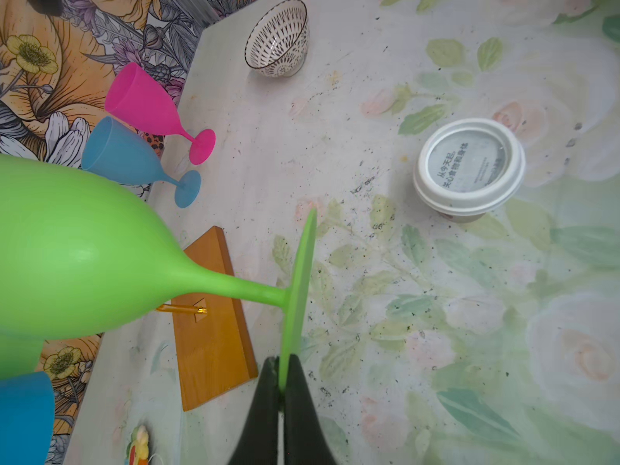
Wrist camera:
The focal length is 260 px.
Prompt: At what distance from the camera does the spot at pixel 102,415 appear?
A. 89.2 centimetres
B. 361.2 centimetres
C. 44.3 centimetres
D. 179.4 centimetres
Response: C

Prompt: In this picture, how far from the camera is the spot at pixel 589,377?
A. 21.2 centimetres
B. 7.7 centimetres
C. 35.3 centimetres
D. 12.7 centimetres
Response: A

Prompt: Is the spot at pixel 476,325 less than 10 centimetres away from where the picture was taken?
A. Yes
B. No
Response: B

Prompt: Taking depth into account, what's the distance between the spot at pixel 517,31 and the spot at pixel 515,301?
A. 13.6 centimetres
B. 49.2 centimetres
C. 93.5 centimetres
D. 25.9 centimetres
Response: D

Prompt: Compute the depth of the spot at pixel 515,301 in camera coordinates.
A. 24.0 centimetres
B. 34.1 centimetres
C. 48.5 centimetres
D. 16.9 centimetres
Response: A

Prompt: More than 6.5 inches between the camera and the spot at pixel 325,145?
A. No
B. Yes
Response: B

